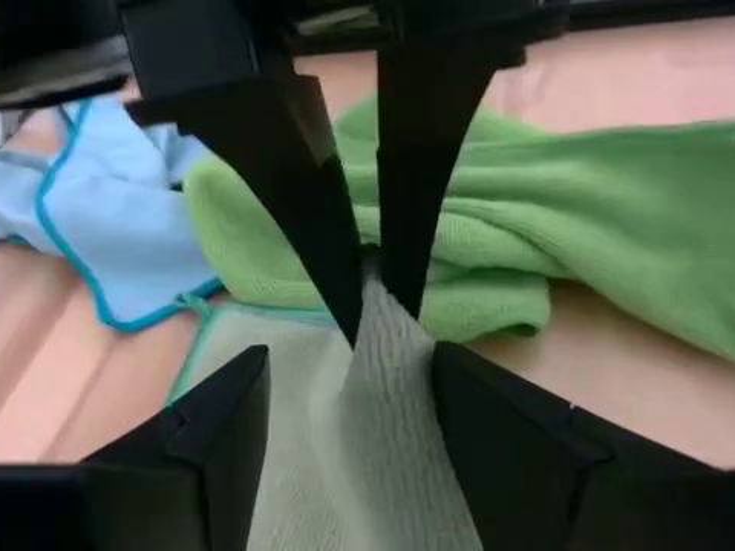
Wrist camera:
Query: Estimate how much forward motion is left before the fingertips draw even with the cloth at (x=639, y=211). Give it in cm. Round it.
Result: 10 centimeters.
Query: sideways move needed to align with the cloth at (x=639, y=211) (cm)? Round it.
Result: Right: 12 centimeters.
